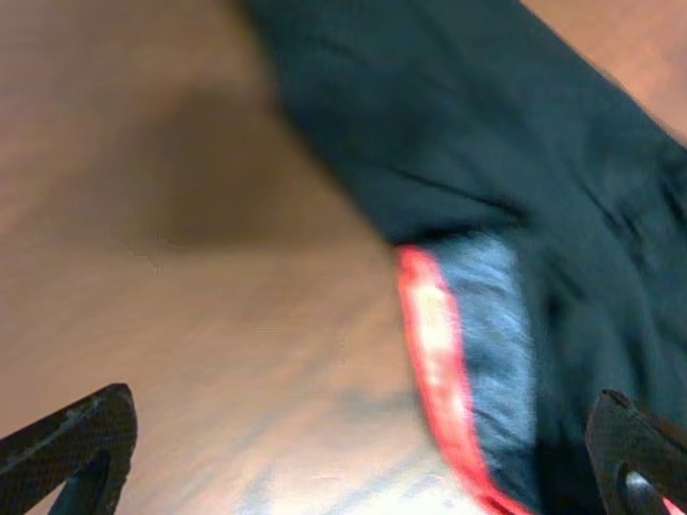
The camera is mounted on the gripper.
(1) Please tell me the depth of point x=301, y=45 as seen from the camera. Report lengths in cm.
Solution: Estimated at 27.4 centimetres.
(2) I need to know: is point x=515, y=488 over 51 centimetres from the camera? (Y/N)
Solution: N
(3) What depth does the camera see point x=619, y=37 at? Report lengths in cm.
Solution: Somewhere near 30.3 centimetres.
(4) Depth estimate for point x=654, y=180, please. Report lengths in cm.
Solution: Close to 28.2 centimetres.
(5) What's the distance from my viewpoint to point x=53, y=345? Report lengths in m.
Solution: Roughly 0.233 metres.
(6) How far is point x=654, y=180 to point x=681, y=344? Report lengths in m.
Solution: Straight line: 0.101 metres.
